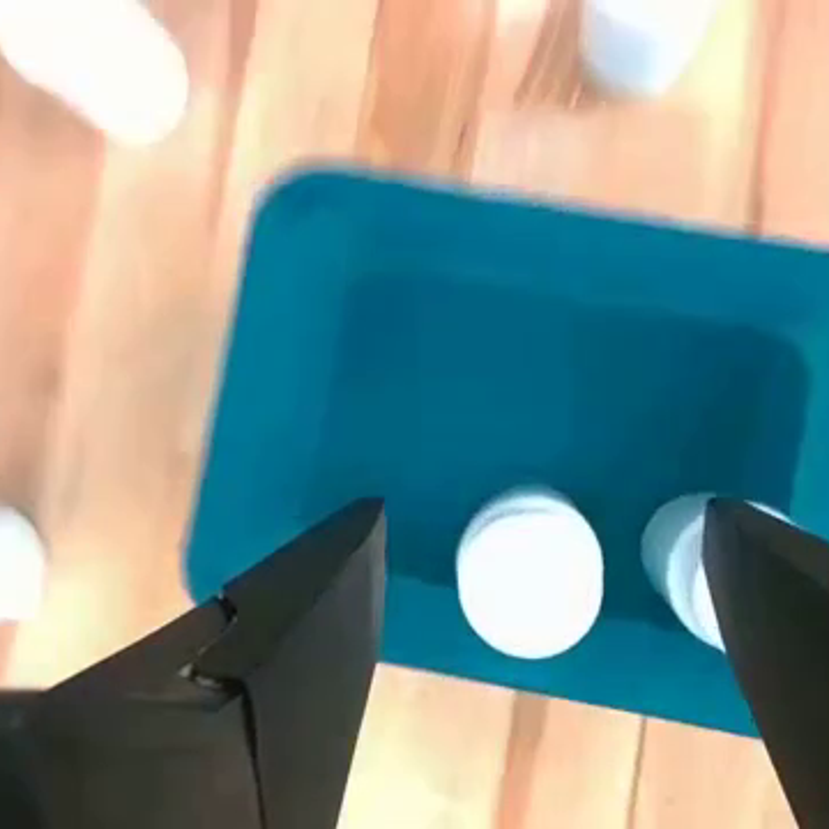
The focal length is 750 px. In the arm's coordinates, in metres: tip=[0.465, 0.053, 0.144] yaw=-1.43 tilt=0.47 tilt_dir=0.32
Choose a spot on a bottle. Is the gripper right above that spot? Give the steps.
Bottle: pixel (528, 560)
Where the gripper would land: (563, 517)
Offset right in the picture: about -0.008 m
Offset up in the picture: about -0.010 m
Picture right, in the arm's axes = (cos(yaw), sin(yaw)) = (cos(-1.43), sin(-1.43)) = (0.140, -0.990)
Picture up, in the arm's axes = (-sin(yaw), cos(yaw)) = (0.990, 0.140)
Move = offset right * picture right + offset up * picture up = -0.008 * (0.140, -0.990) + (-0.010) * (0.990, 0.140) = (-0.011, 0.007) m
New position = tip + move = (0.465, 0.053) + (-0.011, 0.007) = (0.454, 0.060) m
Length of the move = sqrt((-0.011)^2 + 0.007^2) = 0.013 m
Lined up (within 0.02 m)? 0.013 < 0.02, so yes
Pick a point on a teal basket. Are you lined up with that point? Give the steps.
Teal basket: pixel (491, 344)
Where the gripper would land: (563, 517)
Offset right in the picture: about -0.024 m
Offset up in the picture: about 0.057 m
Picture right, in the arm's axes = (cos(yaw), sin(yaw)) = (cos(-1.43), sin(-1.43)) = (0.140, -0.990)
Picture up, in the arm's axes = (-sin(yaw), cos(yaw)) = (0.990, 0.140)
Move = offset right * picture right + offset up * picture up = -0.024 * (0.140, -0.990) + 0.057 * (0.990, 0.140) = (0.053, 0.032) m
New position = tip + move = (0.465, 0.053) + (0.053, 0.032) = (0.518, 0.085) m
Length of the move = sqrt(0.053^2 + 0.032^2) = 0.062 m
Lined up (within 0.02 m)? 0.062 >= 0.02, so no
